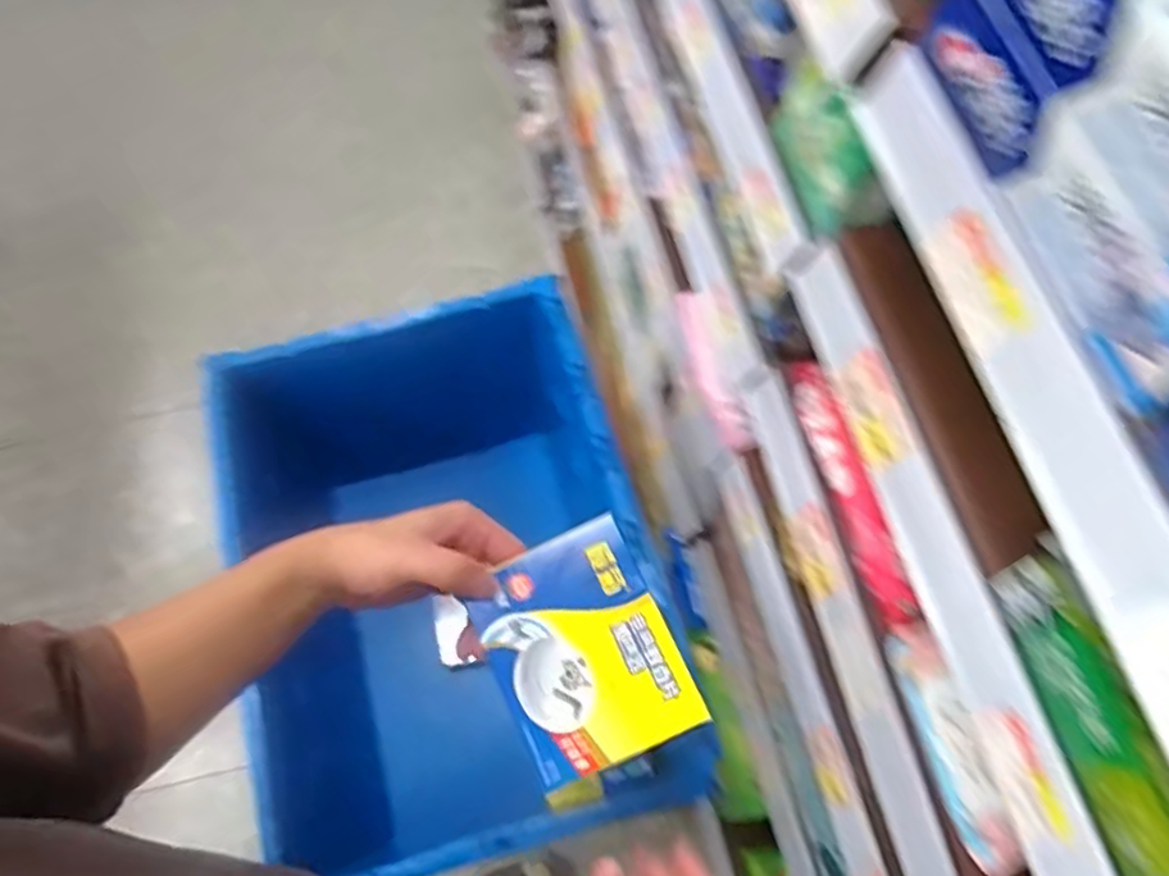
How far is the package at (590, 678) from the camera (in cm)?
47.0
